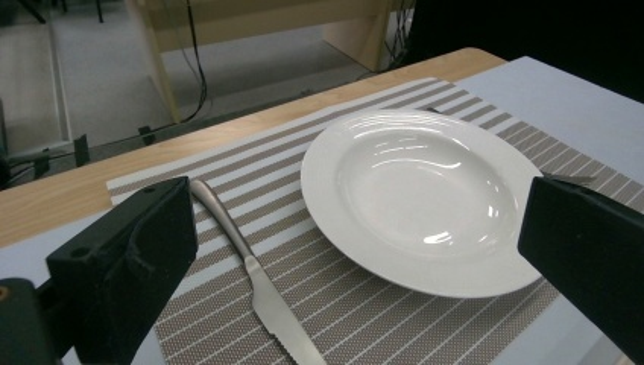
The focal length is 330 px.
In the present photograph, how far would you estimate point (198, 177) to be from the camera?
320mm

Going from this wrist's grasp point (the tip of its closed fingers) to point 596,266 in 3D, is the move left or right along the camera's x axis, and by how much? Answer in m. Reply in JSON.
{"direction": "right", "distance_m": 0.052}

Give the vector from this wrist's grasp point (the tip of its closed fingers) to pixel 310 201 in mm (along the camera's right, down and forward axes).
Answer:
(-19, 13, 144)

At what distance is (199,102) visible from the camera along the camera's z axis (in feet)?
5.625

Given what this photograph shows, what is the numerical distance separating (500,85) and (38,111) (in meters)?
2.011

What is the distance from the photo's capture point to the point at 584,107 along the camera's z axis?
448mm

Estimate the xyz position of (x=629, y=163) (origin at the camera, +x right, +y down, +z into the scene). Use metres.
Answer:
(0.343, -0.021, 0.365)

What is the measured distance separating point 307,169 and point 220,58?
209.2 cm

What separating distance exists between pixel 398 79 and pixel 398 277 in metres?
0.390

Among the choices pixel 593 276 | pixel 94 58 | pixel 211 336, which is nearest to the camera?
pixel 593 276

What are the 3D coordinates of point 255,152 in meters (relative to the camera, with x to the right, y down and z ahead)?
(-0.070, -0.032, 0.350)

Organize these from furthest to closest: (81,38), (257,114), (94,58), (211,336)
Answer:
(81,38)
(94,58)
(257,114)
(211,336)

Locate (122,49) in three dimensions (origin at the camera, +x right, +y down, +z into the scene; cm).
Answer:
(-131.3, -87.5, 215.0)

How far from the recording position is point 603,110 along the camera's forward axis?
445 mm

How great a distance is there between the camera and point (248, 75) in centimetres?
196.8

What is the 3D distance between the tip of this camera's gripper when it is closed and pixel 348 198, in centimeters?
17.5

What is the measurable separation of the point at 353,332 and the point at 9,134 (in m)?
1.919

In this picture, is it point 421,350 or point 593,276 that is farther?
point 421,350

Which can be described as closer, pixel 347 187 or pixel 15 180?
pixel 347 187

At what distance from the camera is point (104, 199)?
0.314 meters

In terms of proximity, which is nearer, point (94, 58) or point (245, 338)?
point (245, 338)

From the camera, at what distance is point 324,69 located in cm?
206.0

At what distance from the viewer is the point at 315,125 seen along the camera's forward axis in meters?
0.391

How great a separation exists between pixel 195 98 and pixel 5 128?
2.764 ft

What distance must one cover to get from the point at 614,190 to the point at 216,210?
39.1cm

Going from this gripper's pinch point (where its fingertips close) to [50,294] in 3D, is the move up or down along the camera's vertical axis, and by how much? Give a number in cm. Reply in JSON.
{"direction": "down", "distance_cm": 1.7}

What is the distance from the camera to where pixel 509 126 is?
16.03 inches
